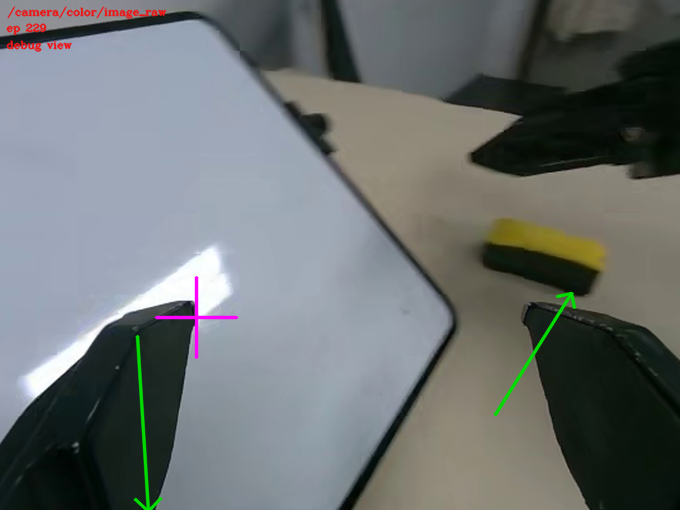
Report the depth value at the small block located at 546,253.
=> Roughly 12.4 in.
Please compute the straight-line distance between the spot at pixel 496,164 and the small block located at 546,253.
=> The distance is about 2.7 in.
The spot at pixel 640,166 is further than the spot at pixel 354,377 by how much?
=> I'd say 1.9 in.
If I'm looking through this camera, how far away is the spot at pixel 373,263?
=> Roughly 9.1 in from the viewpoint.
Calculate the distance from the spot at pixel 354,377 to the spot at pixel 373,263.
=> Roughly 2.3 in.
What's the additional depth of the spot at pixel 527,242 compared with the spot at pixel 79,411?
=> The gap is 10.3 in.
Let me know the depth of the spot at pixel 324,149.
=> Close to 9.8 in.
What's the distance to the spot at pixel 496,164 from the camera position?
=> I'd say 11.3 in.
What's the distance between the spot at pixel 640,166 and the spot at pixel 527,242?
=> My estimate is 3.6 in.
